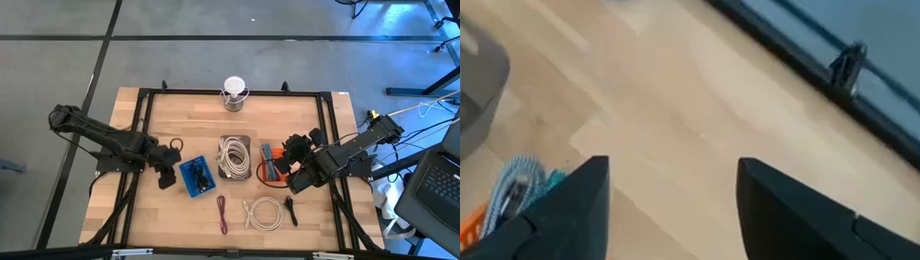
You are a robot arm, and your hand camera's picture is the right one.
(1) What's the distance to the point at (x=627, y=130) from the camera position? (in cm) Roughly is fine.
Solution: 40 centimeters
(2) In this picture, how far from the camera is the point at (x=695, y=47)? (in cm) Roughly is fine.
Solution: 48 centimeters
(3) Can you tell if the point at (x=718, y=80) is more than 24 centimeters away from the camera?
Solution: yes
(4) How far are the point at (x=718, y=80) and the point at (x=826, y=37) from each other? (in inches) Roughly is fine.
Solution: 64 inches
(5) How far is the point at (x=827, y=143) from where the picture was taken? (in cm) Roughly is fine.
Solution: 49 centimeters
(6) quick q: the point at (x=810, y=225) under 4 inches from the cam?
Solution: yes
